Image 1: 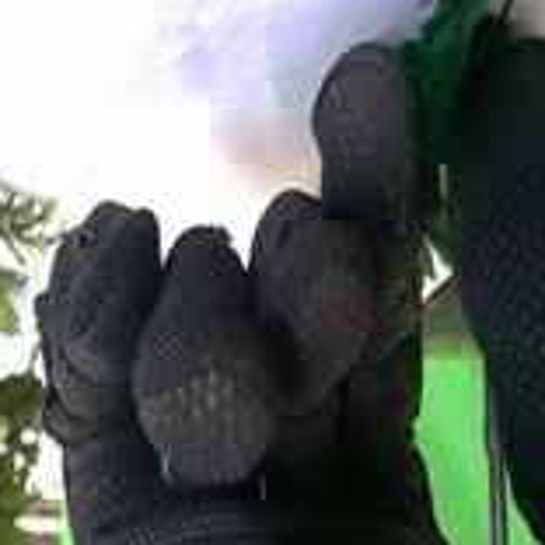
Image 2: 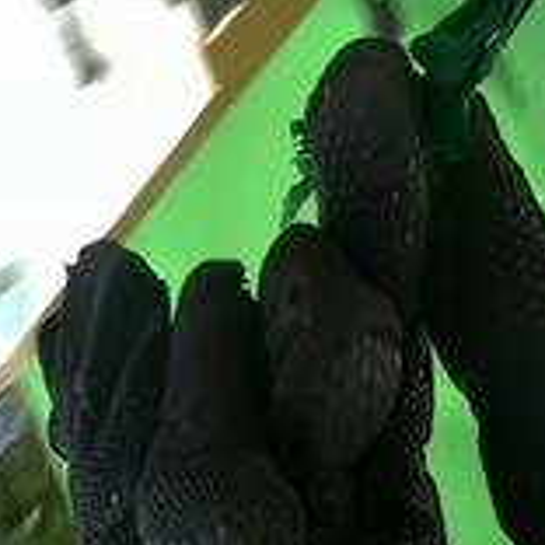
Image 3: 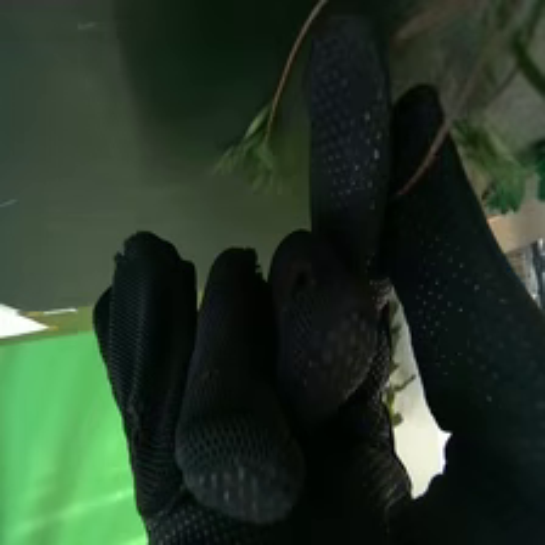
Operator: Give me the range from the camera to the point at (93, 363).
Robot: Roughly 1.08 m
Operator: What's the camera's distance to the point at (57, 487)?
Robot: Roughly 0.99 m
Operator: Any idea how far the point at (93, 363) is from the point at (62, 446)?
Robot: Roughly 0.19 m
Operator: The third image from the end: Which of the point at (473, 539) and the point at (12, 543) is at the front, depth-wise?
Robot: The point at (473, 539)
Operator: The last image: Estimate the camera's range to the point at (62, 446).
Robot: Roughly 1.01 m
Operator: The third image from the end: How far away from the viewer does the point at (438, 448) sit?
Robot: Roughly 1.30 m
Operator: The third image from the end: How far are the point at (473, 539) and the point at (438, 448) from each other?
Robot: Roughly 0.19 m
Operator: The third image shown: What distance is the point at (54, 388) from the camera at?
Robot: Roughly 1.03 m
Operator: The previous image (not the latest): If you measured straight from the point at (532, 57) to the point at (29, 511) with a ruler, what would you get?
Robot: Roughly 3.05 m
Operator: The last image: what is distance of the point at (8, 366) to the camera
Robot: Roughly 0.99 m
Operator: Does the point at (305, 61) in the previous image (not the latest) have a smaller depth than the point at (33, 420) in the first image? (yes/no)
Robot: Yes
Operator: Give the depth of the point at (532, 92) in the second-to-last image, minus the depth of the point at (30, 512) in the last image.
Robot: 0.31 m
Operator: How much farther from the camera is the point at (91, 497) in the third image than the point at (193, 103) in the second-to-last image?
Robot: 0.64 m
